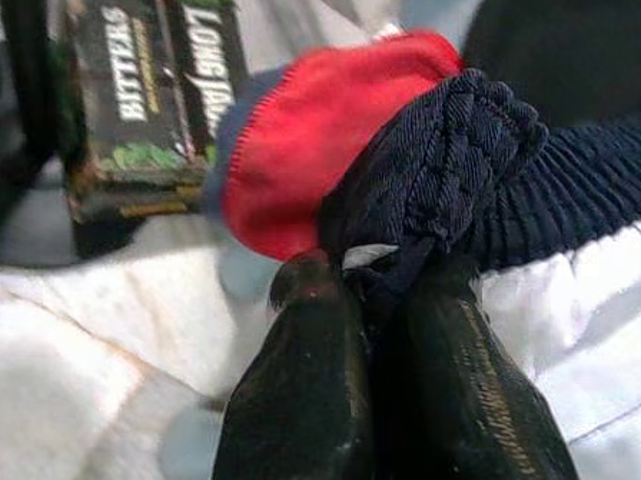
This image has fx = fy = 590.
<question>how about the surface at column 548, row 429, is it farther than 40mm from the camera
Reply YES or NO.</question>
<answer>YES</answer>
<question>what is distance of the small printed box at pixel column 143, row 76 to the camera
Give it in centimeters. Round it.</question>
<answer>61cm.</answer>
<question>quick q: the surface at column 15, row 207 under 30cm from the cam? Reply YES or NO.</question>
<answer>NO</answer>
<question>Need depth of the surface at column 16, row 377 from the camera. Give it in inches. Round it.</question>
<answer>Around 25in.</answer>
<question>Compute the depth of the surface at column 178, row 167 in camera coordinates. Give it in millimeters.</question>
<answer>596mm, roughly.</answer>
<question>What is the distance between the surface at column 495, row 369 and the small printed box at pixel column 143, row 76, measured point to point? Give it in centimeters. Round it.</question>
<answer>About 61cm.</answer>
